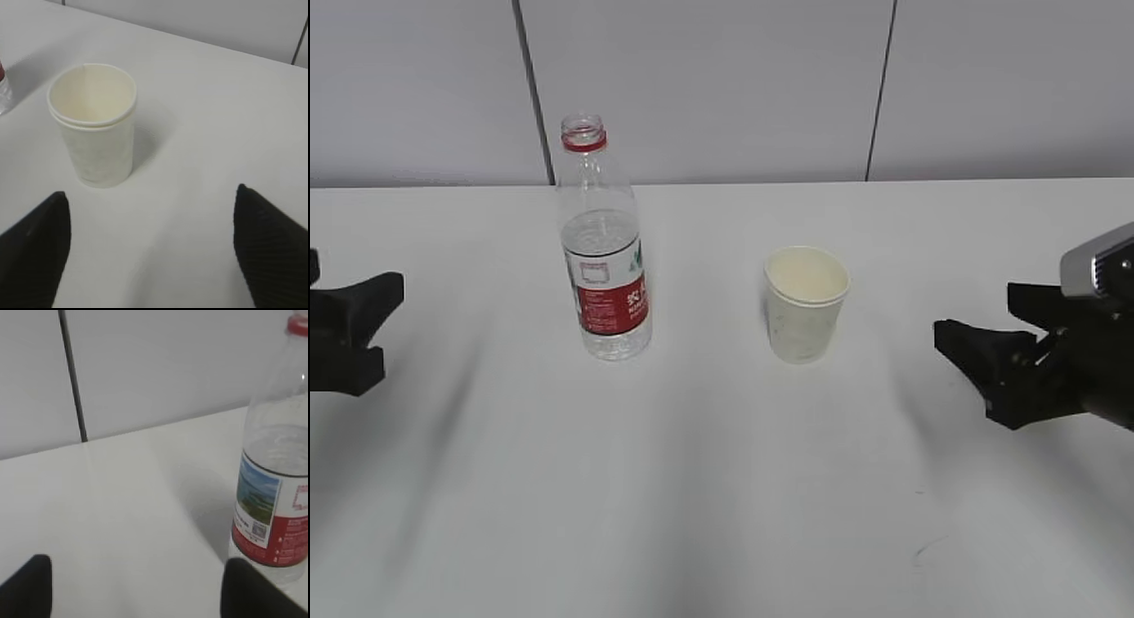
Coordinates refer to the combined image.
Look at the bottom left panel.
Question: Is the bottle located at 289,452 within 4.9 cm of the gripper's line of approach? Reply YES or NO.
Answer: NO

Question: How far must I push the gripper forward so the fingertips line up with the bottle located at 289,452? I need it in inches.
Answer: About 4.5 in

